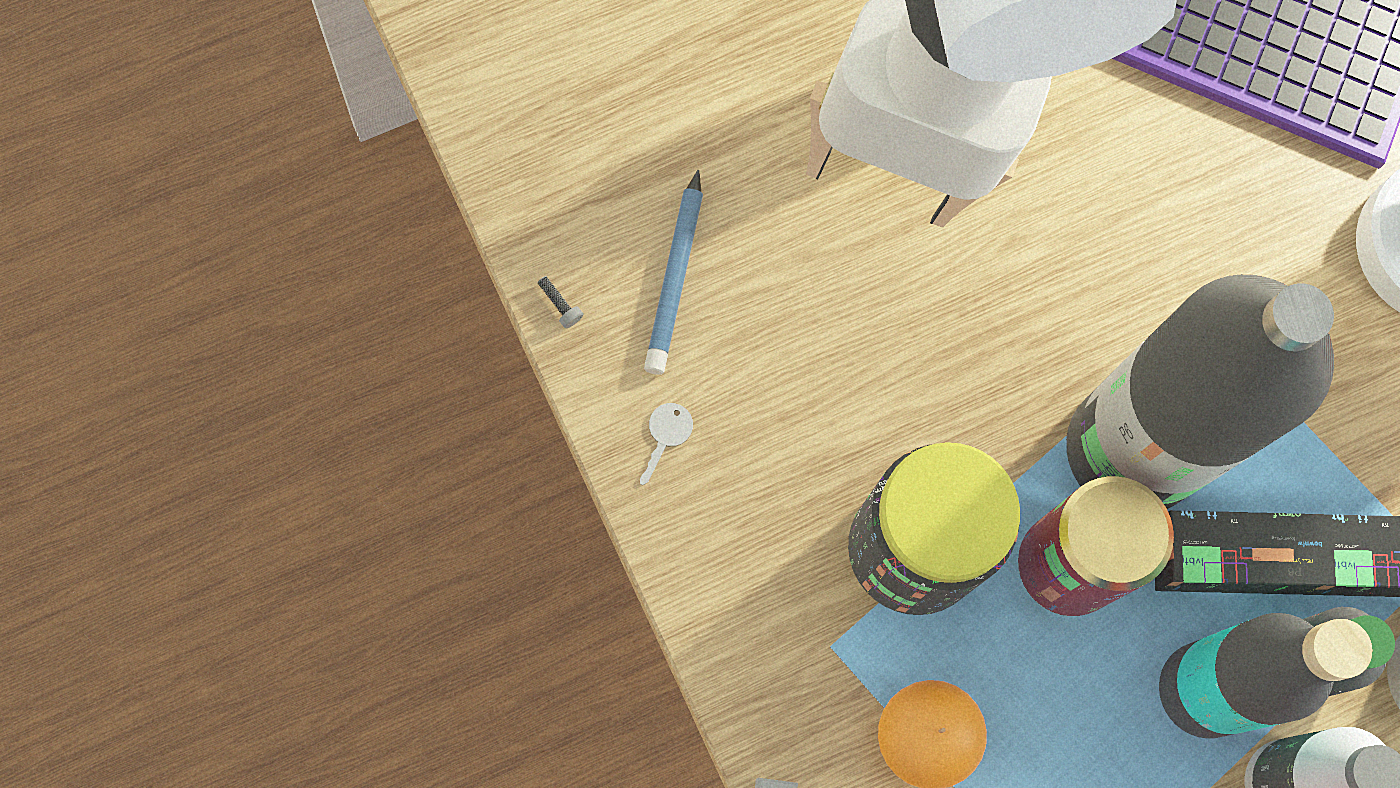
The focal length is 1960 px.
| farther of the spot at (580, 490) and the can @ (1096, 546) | The spot at (580, 490) |
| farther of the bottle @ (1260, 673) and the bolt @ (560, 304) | The bolt |
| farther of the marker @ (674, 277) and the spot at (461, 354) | The spot at (461, 354) |
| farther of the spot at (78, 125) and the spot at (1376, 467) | The spot at (78, 125) |
